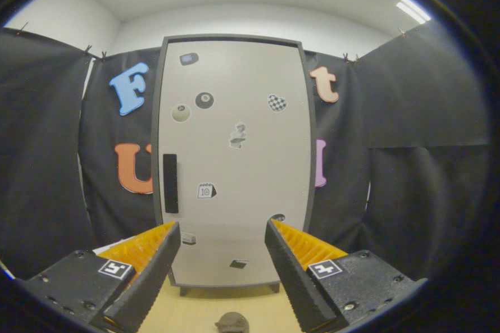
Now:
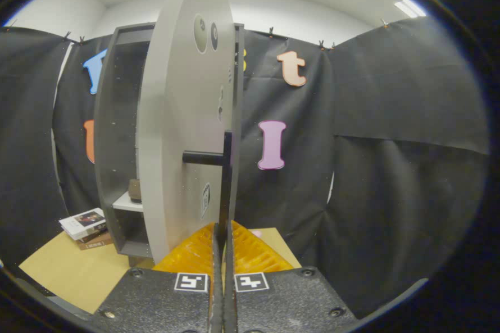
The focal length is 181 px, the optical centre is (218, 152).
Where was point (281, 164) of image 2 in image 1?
[323, 181]
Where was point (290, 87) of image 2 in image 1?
[326, 104]
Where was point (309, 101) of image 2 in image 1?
[343, 117]
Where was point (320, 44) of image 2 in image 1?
[345, 57]
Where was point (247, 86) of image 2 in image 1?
hidden
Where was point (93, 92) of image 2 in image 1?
[123, 113]
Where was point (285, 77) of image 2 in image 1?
[320, 93]
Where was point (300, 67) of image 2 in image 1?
[332, 83]
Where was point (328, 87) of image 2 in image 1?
[358, 101]
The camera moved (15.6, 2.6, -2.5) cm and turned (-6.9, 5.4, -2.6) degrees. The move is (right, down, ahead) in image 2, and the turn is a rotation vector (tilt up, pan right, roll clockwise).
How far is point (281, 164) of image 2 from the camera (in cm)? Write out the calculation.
In image 1: (323, 181)
Lens distortion: too large to triangulate
Depth by eye ≈ 103.9 cm
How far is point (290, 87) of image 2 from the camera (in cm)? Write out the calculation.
In image 1: (326, 104)
Lens distortion: too large to triangulate
Depth by eye ≈ 99.4 cm
